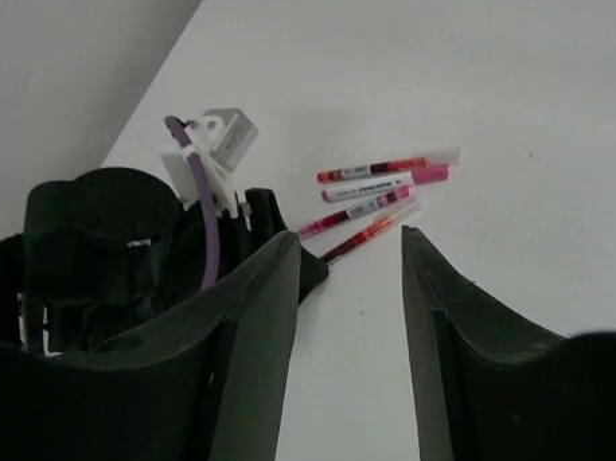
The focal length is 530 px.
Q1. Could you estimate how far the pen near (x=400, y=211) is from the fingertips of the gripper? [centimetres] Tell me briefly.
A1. It measures 31.4 centimetres.

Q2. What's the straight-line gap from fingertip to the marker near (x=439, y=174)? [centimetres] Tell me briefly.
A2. 31.5 centimetres in a straight line.

